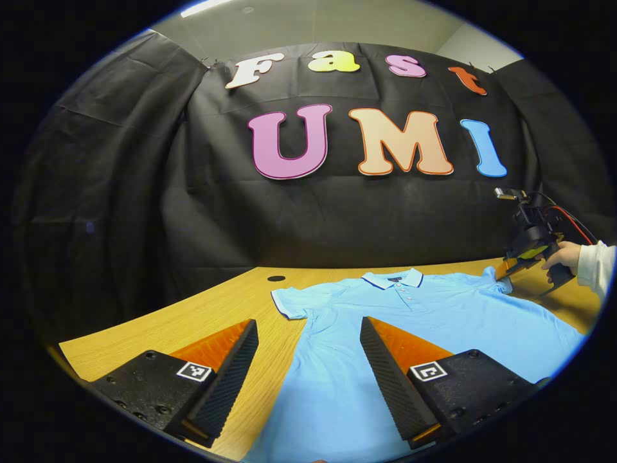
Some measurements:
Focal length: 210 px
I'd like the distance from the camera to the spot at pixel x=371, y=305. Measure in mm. 346
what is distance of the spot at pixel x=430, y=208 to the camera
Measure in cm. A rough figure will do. 59
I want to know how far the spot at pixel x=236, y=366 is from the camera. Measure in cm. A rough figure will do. 8
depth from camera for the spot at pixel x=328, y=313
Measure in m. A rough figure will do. 0.33
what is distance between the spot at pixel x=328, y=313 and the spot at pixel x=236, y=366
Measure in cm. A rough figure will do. 27
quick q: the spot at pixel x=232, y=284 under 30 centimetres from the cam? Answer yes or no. No
